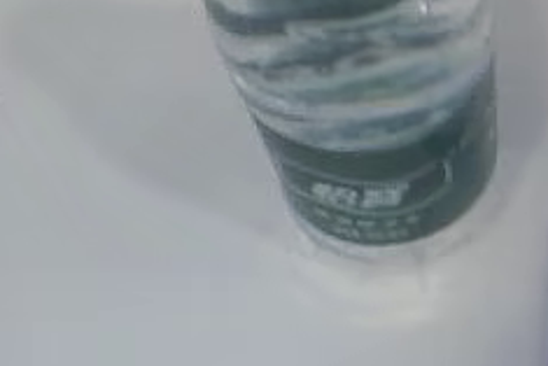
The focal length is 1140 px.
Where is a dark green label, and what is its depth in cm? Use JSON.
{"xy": [374, 196], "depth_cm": 26.7}
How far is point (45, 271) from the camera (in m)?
0.330
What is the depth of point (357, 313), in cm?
31.6
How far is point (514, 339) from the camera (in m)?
0.309
